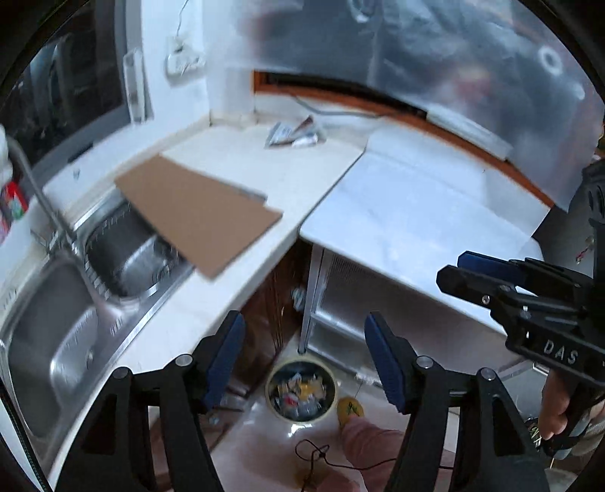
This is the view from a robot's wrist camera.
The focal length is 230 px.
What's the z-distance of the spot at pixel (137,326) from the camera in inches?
9.8 in
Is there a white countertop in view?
Yes
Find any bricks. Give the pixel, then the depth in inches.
The camera can't see the bricks from here.
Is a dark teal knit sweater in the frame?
No
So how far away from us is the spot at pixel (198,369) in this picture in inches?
2.8 in
